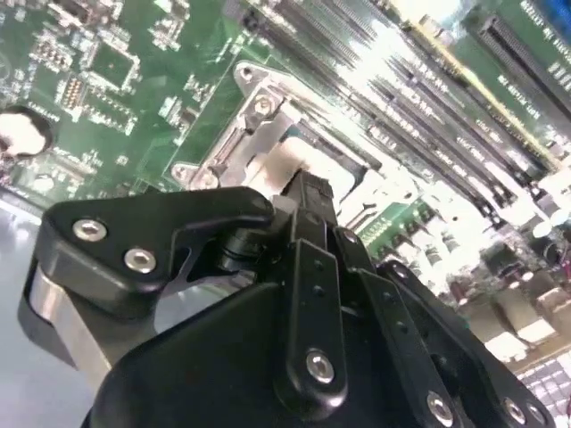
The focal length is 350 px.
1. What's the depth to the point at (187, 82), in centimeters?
It's roughly 14.6 centimeters from the lens.
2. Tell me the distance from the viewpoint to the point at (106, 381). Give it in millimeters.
Somewhere near 56 millimeters.
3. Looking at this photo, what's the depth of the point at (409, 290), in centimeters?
Looks like 11.3 centimeters.
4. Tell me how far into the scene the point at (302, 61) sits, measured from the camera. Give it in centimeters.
The depth is 13.9 centimeters.
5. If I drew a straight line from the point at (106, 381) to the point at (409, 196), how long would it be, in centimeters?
My estimate is 15.4 centimeters.
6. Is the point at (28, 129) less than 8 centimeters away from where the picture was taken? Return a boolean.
false
